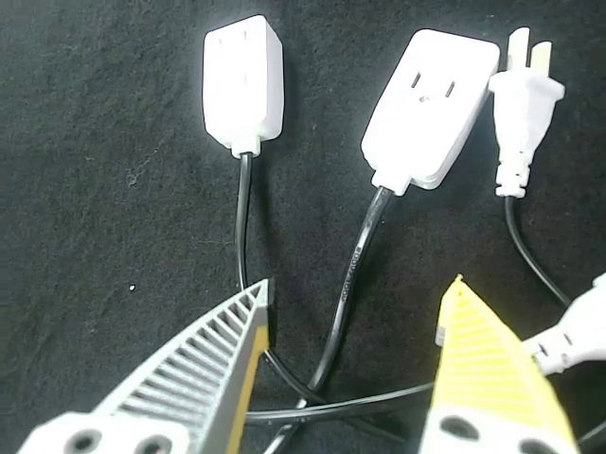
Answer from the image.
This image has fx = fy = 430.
- Guess how far the white two-prong plug at (521, 95) is from the lens.
A: 28 centimeters
B: 3 centimeters
C: 7 centimeters
D: 14 centimeters
- D
- Who's closer to the camera, point (521, 126) or point (245, 346)?
A: point (245, 346)
B: point (521, 126)
- A
- I want to know how far point (338, 164) is from the camera.
A: 8 centimeters
B: 17 centimeters
C: 4 centimeters
- B
- Please determine how far apart point (446, 78) and the white two-prong plug at (521, 95) are.
A: 1 centimeter
B: 2 centimeters
- B
- What is the distance between the camera and point (546, 274)?
A: 9 centimeters
B: 13 centimeters
- B
- Judge whether point (431, 270) lies more than 30 centimeters away from the camera.
A: No
B: Yes
- A
- Give the depth of point (396, 394) relative to the camera.
A: 14 centimeters
B: 30 centimeters
- A
